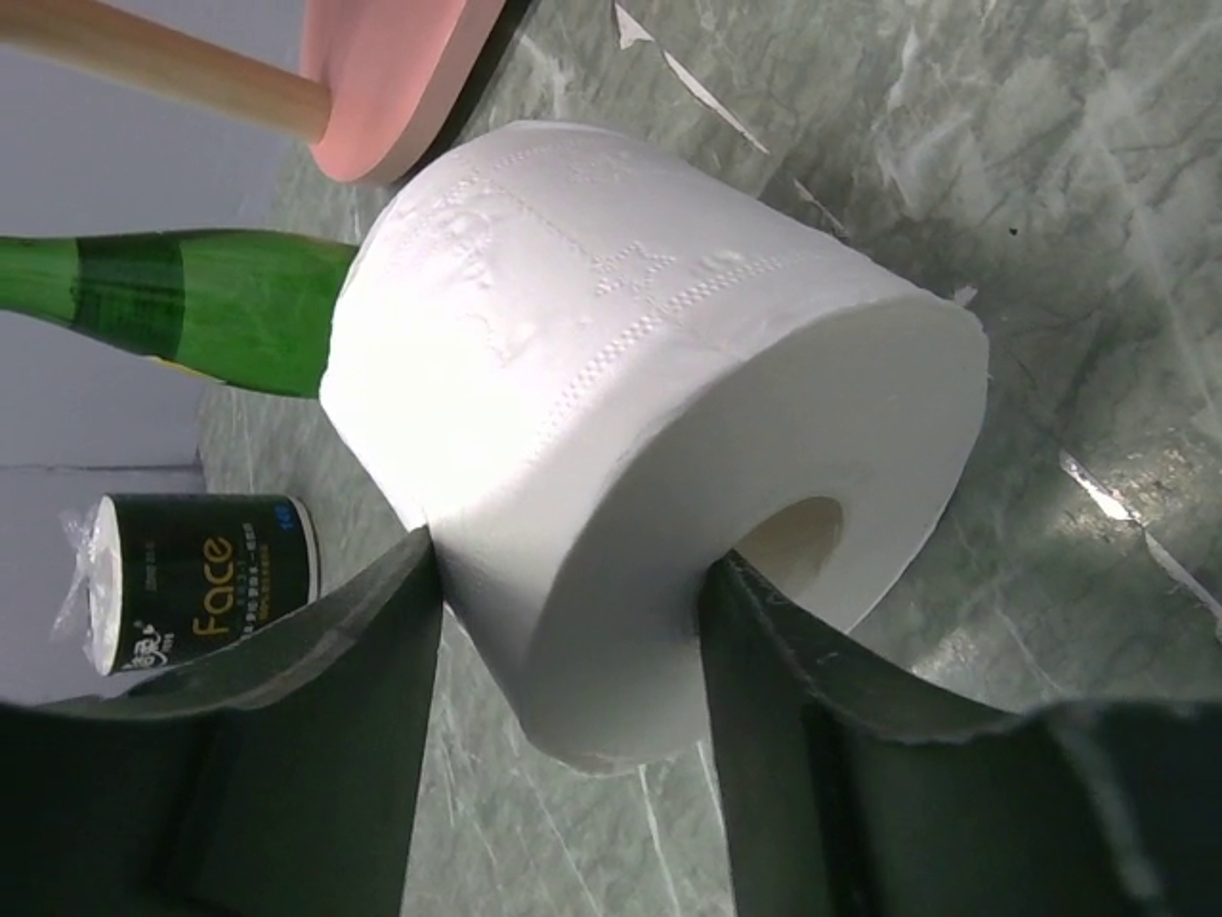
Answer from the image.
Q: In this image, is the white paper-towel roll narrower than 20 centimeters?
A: Yes.
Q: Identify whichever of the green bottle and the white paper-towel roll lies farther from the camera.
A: The green bottle.
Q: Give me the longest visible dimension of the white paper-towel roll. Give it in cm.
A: 14.0 centimeters.
